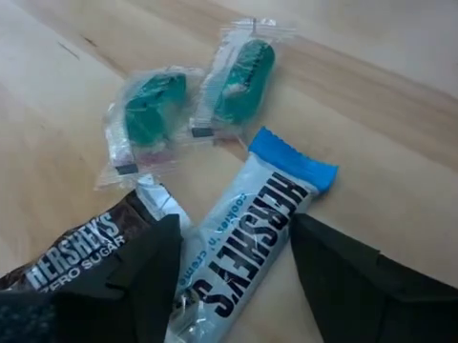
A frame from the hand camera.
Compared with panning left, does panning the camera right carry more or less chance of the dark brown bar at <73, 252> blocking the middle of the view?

less

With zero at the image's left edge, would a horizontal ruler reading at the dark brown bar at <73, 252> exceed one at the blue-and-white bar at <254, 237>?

no

